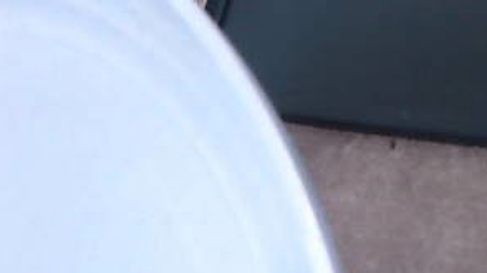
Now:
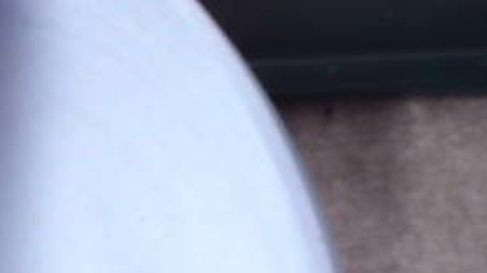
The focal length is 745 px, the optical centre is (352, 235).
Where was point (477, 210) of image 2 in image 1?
[483, 215]
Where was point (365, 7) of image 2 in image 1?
[433, 84]
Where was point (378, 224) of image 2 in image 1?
[413, 216]
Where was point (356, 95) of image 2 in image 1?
[416, 134]
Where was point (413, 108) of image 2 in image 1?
[452, 148]
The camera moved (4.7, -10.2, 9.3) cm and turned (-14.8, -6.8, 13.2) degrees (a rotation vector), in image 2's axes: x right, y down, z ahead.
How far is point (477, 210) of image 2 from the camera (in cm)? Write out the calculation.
Match in image 1: (483, 215)
Lens distortion: small
Without the rotation = (483, 215) rotated by (14.8, 6.8, -13.2) degrees = (553, -29)
Disparity in y = -29 - 210 = -239 px
Pixels from centre = -29 - 235 = -264 px
Depth = (focal length · move down - pixels from centre · move ahead) / disparity = (745 · (-10.2) - (-264) · 9.3) / (-239) = (-7599 - (-2455.2)) / (-239) = -5143.8 / (-239) = 21.5 cm
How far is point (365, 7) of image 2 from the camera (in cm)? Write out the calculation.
Match in image 1: (433, 84)
Lens distortion: small
Without the rotation = (433, 84) rotated by (14.8, 6.8, -13.2) degrees = (471, -164)
Disparity in y = -164 - 7 = -171 px
Pixels from centre = -164 - 235 = -399 px
Depth = (focal length · move down - pixels from centre · move ahead) / disparity = (745 · (-10.2) - (-399) · 9.3) / (-171) = (-7599 - (-3710.7)) / (-171) = -3888.3 / (-171) = 22.7 cm
